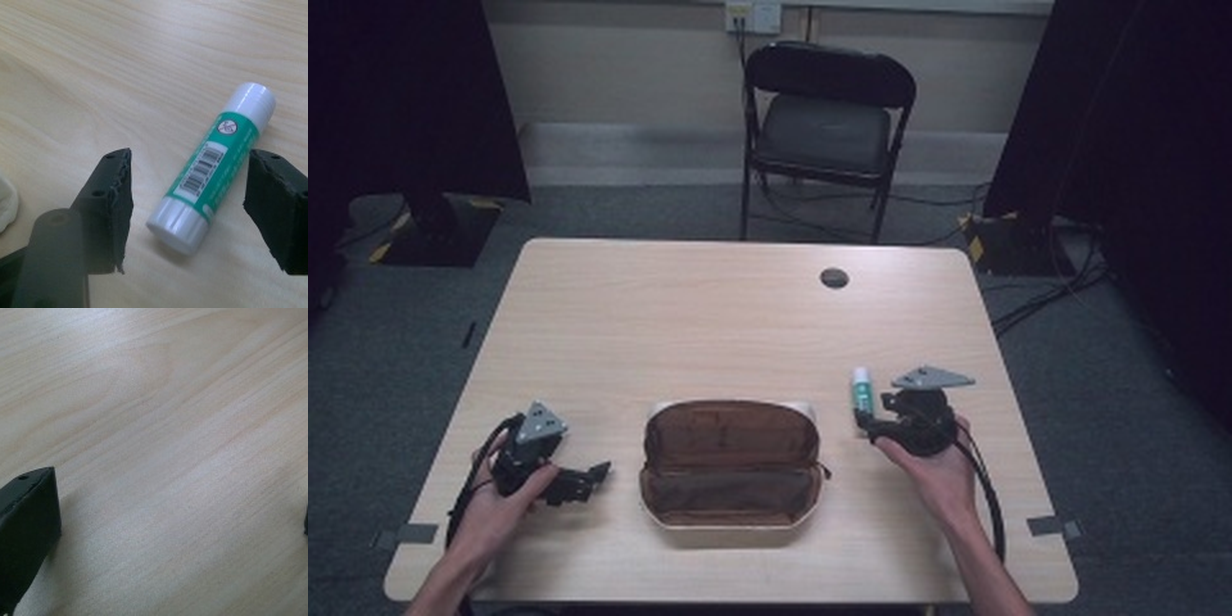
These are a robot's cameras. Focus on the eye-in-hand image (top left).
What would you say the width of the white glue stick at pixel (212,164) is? 2.3 cm.
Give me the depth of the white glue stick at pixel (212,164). 13.2 cm.
